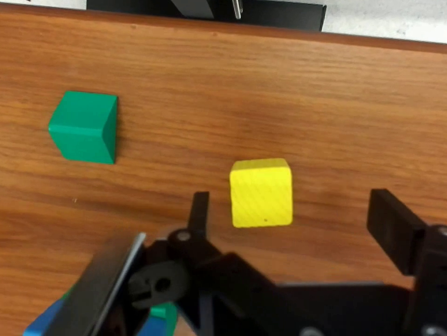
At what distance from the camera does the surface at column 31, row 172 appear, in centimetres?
22 cm
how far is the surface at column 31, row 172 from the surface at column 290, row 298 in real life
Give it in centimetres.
20 cm
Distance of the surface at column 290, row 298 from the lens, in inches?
3 in
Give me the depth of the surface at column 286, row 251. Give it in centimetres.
21 cm
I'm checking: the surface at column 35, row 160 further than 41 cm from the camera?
No
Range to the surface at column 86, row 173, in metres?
0.22 m
